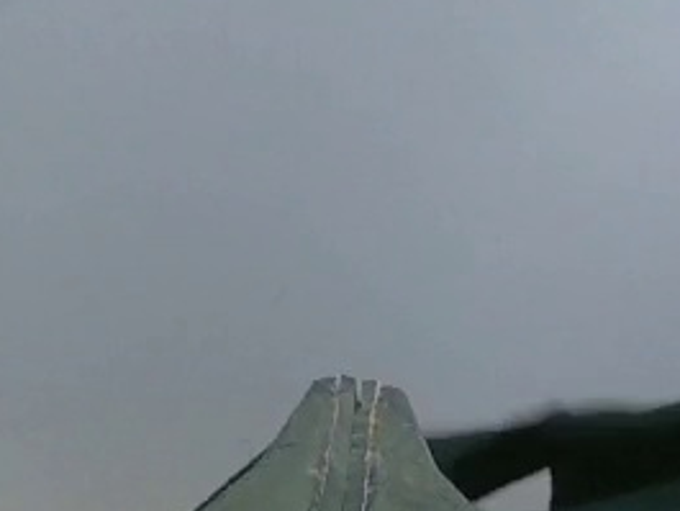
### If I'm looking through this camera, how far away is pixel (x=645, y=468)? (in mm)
345

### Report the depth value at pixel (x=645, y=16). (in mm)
659

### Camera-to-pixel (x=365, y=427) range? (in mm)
119

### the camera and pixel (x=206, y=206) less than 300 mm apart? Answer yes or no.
No.

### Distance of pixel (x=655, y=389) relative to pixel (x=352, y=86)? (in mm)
490

